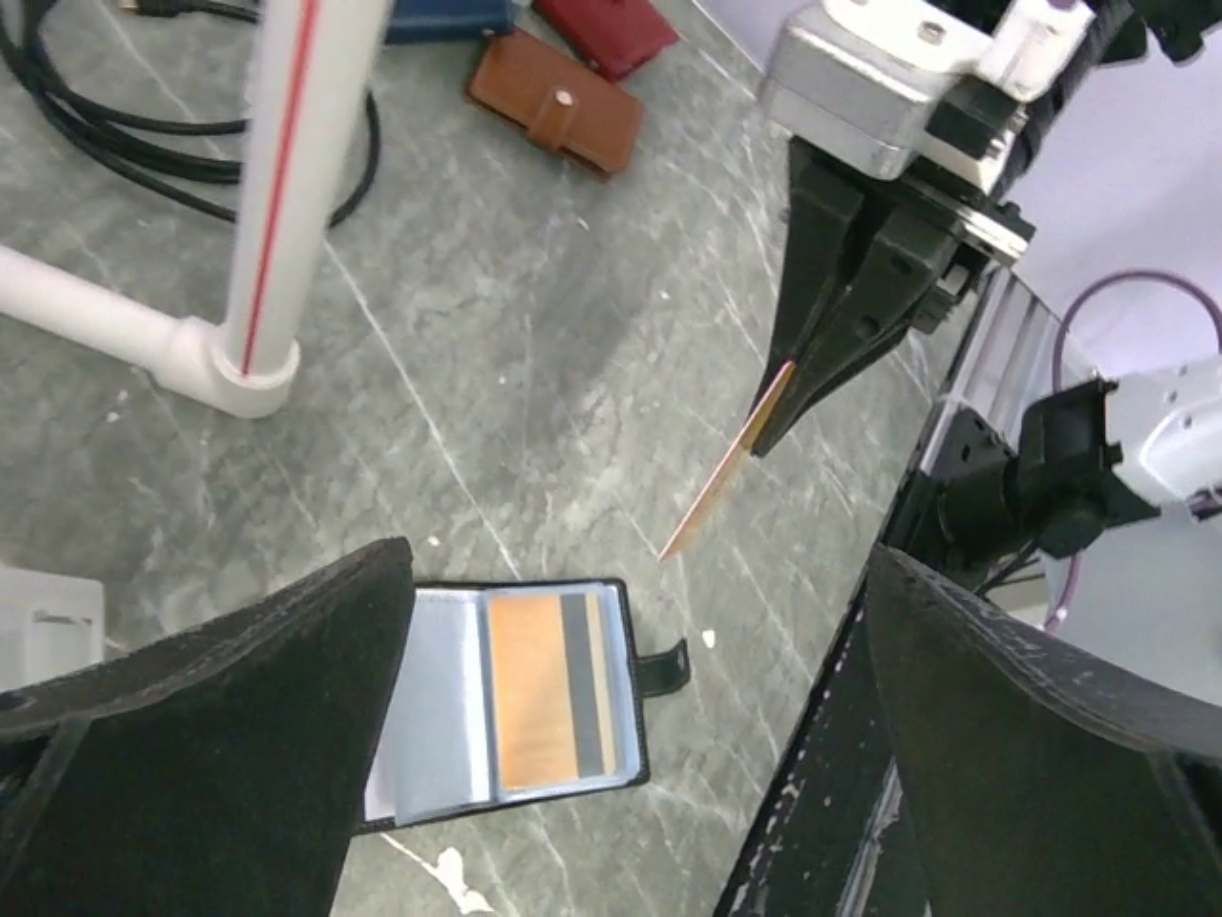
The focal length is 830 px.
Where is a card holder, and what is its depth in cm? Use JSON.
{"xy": [533, 86], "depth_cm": 50.5}
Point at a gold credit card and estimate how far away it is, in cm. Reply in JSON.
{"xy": [764, 405], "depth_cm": 31.6}
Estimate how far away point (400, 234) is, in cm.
44.7
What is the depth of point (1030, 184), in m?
0.69
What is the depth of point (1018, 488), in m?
0.51
